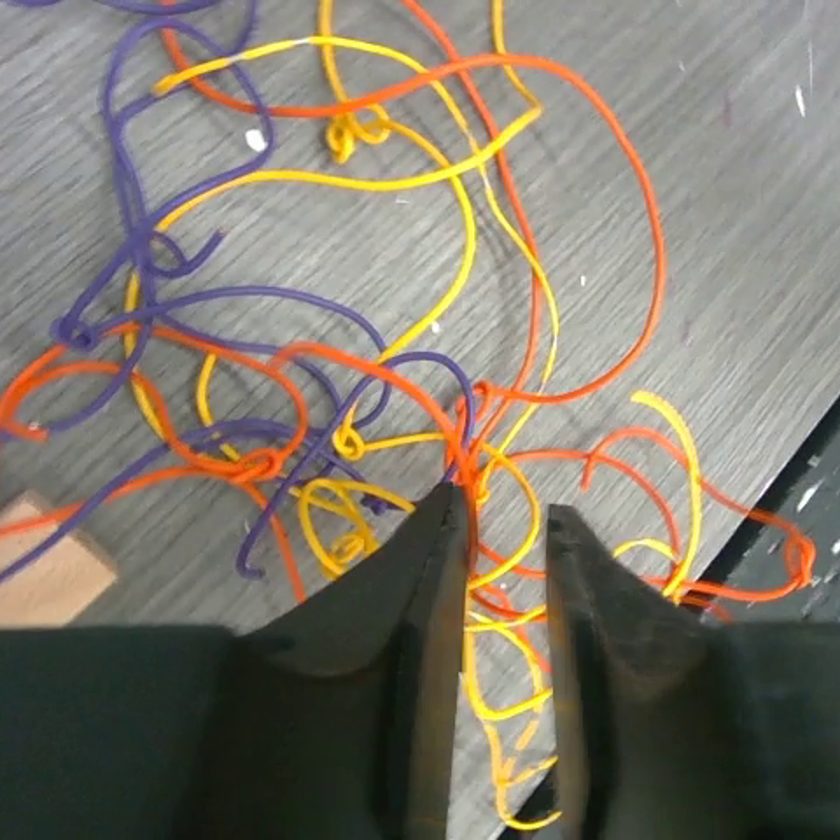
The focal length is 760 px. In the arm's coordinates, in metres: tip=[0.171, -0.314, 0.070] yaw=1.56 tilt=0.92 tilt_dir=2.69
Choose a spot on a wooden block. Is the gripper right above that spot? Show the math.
Wooden block: pixel (62, 581)
Where the gripper would land: (395, 477)
Offset right in the image ≈ -0.077 m
Offset up in the image ≈ -0.015 m
Image right, in the arm's axes = (cos(yaw), sin(yaw)) = (cos(1.56), sin(1.56)) = (0.011, 1.000)
Image up, in the arm's axes = (-sin(yaw), cos(yaw)) = (-1.000, 0.011)
Move = offset right · image right + offset up · image up = -0.077 · (0.011, 1.000) + (-0.015) · (-1.000, 0.011) = (0.014, -0.077) m
Goal = tip + move = (0.171, -0.314) + (0.014, -0.077) = (0.185, -0.391) m
Length of the move = √(0.014² + (-0.077)²) = 0.078 m
Lined up (within 0.02 m)? 0.078 ≥ 0.02, so no
